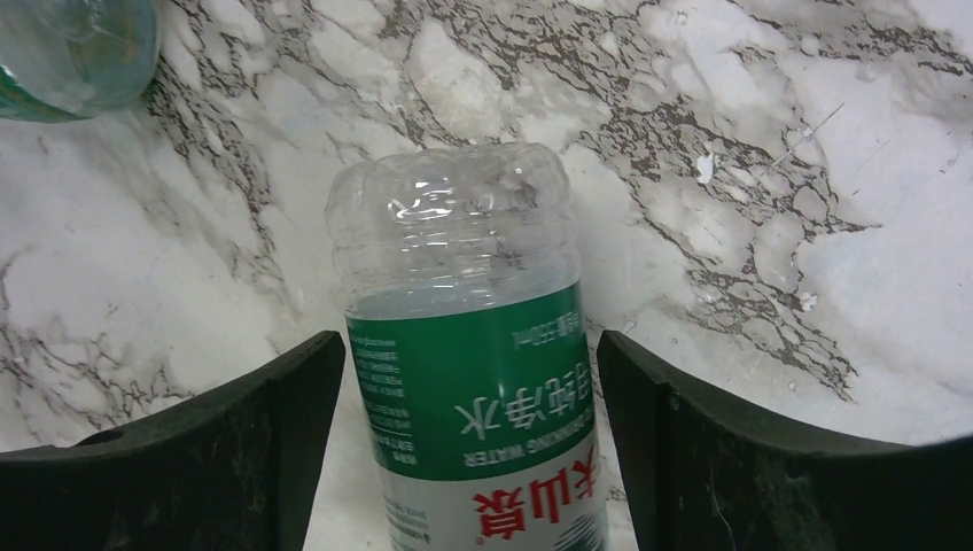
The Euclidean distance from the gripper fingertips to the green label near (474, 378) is 4 centimeters.
